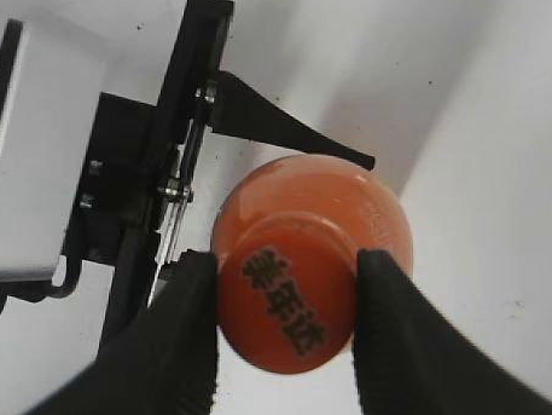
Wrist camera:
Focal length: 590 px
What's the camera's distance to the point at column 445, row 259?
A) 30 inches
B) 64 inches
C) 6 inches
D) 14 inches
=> D) 14 inches
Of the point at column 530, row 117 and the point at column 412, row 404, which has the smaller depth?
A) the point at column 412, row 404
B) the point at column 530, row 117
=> A) the point at column 412, row 404
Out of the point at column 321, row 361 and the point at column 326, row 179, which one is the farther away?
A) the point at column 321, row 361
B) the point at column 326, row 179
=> B) the point at column 326, row 179
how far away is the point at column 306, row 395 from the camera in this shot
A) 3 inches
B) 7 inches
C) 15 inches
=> C) 15 inches
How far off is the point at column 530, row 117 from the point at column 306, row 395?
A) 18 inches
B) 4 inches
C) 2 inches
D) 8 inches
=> D) 8 inches
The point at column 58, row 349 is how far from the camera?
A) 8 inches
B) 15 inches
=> B) 15 inches
